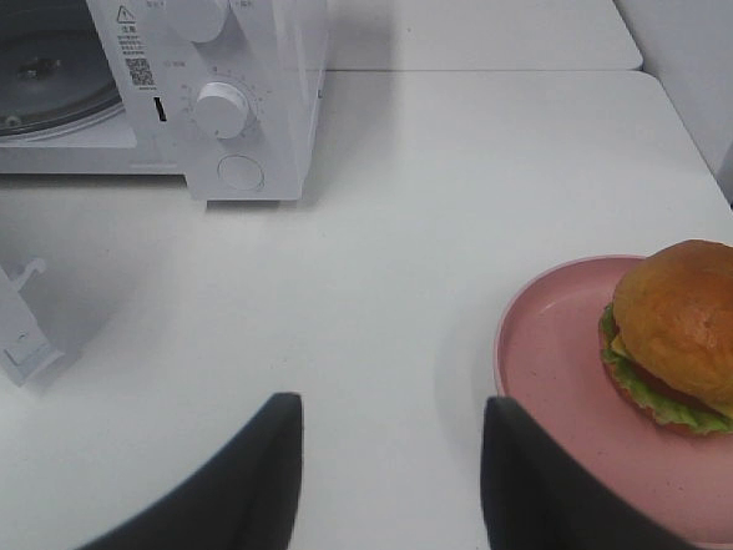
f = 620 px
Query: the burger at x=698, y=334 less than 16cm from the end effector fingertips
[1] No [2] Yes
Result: 1
